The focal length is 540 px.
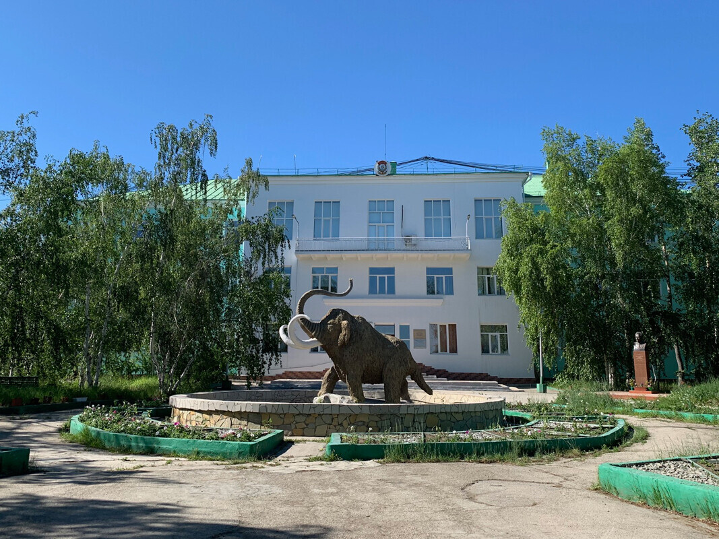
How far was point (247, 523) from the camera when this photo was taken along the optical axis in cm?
463

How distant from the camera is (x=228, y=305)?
20886mm

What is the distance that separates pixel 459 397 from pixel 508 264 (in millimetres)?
12954

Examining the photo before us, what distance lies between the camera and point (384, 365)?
38.8 feet

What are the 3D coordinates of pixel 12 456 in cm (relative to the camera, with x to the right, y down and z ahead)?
(-433, 233, 666)

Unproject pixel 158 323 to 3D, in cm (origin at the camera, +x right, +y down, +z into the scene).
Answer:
(-721, 195, 1920)

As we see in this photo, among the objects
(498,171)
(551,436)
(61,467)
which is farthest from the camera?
(498,171)

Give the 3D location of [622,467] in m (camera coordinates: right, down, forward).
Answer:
(2.98, 2.25, 6.10)

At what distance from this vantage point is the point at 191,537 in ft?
13.8

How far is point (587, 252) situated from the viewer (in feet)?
79.4

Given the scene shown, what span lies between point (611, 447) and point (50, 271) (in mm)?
15088

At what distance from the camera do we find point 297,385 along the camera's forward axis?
26276 millimetres

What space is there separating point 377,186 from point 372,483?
27.0m

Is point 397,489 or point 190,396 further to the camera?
point 190,396

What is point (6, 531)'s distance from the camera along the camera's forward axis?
4261 mm

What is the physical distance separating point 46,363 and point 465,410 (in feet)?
44.3

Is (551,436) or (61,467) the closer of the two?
(61,467)

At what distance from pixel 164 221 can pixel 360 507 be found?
15870mm

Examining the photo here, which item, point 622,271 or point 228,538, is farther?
point 622,271

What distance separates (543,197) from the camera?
29901 mm

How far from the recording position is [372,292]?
31.3 meters

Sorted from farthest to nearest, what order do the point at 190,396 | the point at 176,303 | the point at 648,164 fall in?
the point at 648,164 > the point at 176,303 > the point at 190,396

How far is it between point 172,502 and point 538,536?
3.41 metres
